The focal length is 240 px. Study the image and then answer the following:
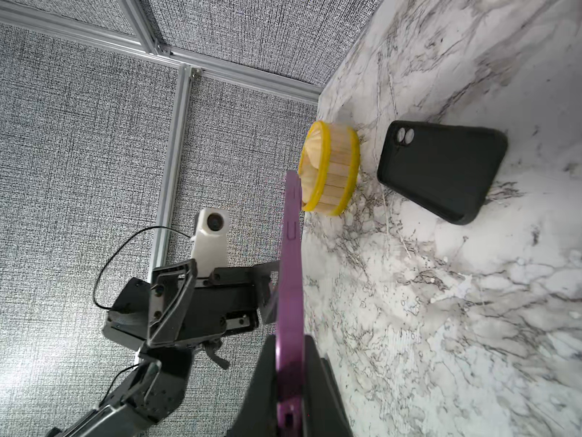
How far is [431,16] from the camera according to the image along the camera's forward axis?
0.885 ft

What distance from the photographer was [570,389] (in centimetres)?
13.2

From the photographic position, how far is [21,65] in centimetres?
60.9

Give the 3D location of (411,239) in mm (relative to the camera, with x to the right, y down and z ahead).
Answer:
(130, 20, 263)

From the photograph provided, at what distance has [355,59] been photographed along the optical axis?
0.465 meters

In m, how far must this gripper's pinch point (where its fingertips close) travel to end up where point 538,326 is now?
0.159

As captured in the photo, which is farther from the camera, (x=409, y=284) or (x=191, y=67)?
(x=191, y=67)

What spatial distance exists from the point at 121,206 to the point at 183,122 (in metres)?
0.275

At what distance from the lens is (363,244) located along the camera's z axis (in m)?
0.358

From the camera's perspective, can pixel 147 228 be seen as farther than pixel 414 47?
Yes

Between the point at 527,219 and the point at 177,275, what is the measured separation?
0.280 m

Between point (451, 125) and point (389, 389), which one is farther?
point (389, 389)

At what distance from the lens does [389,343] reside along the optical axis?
27.8cm

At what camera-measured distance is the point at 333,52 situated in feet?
1.920

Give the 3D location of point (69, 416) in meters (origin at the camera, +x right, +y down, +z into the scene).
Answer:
(-0.568, 0.475, 0.641)

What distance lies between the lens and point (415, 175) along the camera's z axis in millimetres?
265

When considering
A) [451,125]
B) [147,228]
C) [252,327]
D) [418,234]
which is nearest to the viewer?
[451,125]

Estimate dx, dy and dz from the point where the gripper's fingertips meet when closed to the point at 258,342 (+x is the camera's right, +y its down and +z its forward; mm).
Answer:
(-97, 301, 649)

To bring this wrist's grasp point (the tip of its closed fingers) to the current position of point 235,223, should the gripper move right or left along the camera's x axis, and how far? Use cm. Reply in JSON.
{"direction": "left", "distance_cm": 16.6}

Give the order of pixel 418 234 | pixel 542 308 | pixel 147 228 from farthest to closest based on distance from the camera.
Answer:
1. pixel 147 228
2. pixel 418 234
3. pixel 542 308

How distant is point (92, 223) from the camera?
65.0 centimetres

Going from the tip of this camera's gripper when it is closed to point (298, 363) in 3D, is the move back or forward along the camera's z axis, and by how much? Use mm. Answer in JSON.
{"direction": "back", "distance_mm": 27}

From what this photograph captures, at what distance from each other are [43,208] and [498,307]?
2.978 feet

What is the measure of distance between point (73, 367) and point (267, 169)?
71.0 centimetres

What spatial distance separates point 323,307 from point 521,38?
1.399 feet

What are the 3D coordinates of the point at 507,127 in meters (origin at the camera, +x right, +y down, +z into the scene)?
(0.160, -0.063, 0.177)

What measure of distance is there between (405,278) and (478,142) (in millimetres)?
140
